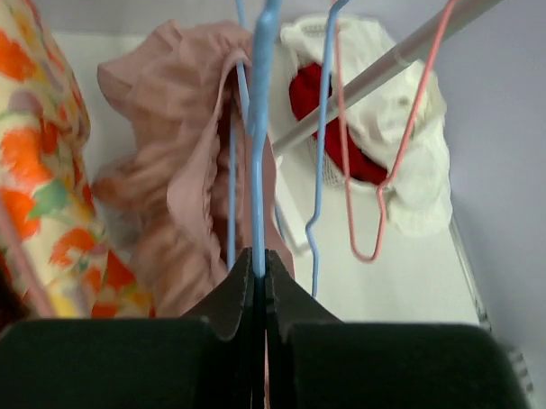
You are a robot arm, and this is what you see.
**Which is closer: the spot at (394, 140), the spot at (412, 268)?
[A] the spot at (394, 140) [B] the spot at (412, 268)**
[A] the spot at (394, 140)

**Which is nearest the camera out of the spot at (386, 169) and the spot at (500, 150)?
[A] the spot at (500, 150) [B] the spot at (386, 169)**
[B] the spot at (386, 169)

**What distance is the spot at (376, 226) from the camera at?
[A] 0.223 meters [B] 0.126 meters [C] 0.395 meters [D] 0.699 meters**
[D] 0.699 meters

